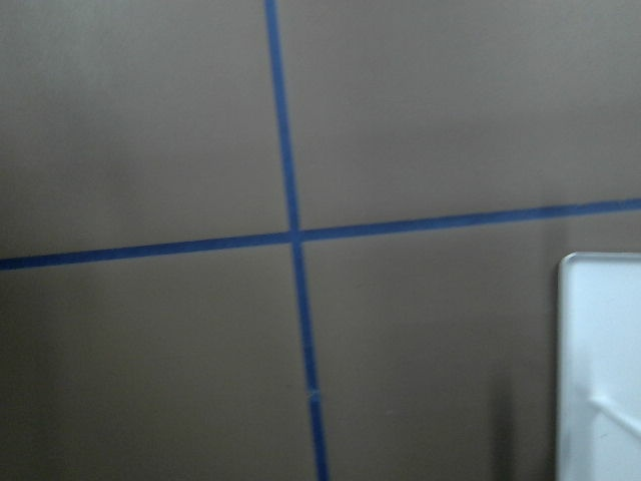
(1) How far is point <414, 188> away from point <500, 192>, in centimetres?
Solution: 7.0 cm
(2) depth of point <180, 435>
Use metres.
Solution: 0.403 m
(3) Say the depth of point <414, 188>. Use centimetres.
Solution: 38.8 cm
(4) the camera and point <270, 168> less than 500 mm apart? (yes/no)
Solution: yes
